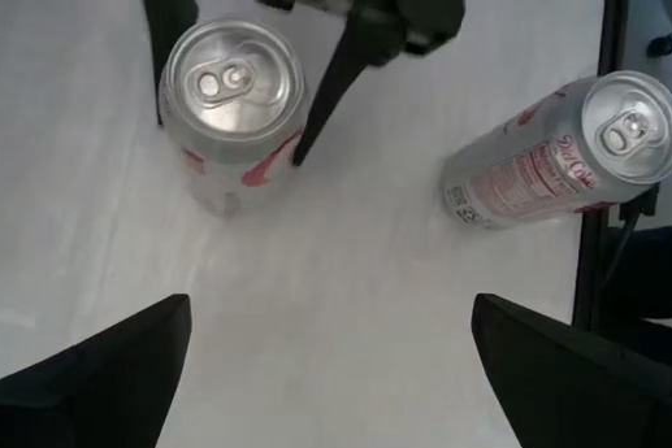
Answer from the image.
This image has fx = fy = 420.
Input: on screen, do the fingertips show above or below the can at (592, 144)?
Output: Below
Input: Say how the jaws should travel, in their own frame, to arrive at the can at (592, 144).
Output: 13.0 cm to the right, 3.0 cm up, 9.9 cm forward
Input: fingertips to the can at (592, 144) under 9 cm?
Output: No
